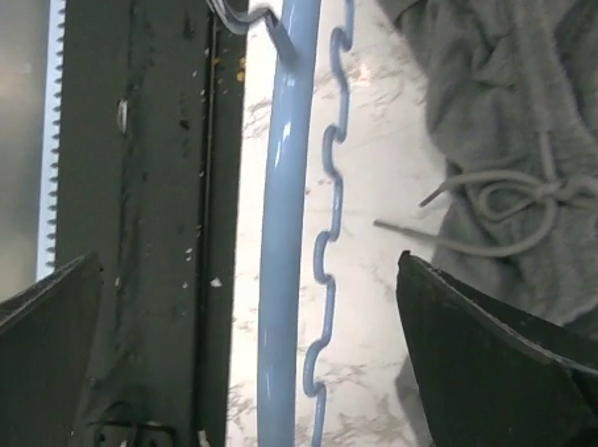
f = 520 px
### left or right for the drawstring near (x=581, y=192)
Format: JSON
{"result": "right"}

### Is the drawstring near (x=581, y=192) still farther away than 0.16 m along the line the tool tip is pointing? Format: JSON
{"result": false}

